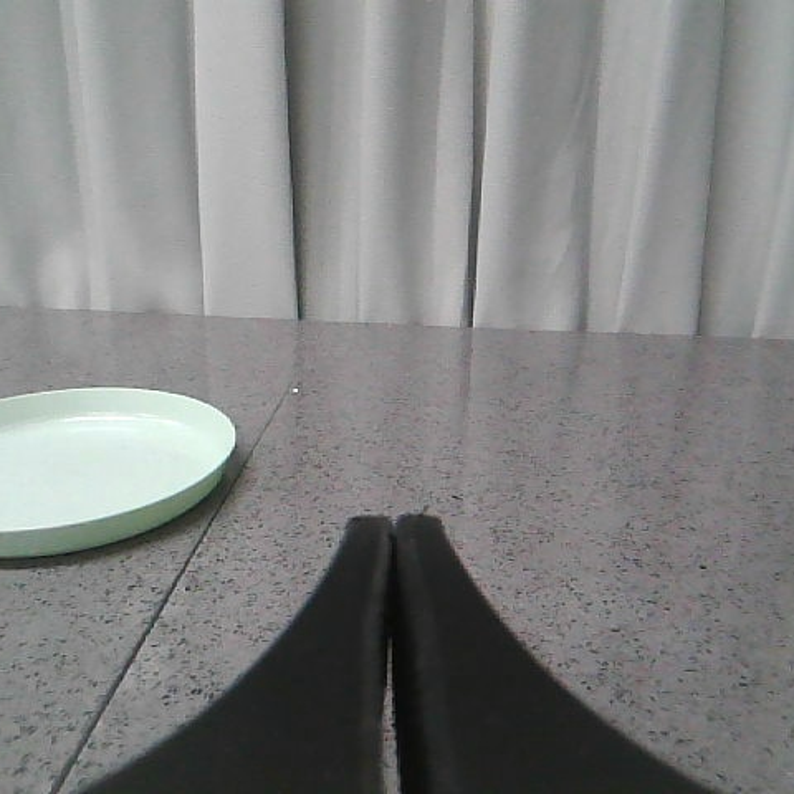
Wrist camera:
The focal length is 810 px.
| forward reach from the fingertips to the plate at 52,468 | 0.308 meters |
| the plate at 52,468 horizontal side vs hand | left |
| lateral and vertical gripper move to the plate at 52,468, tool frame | left 0.187 meters, down 0.146 meters |
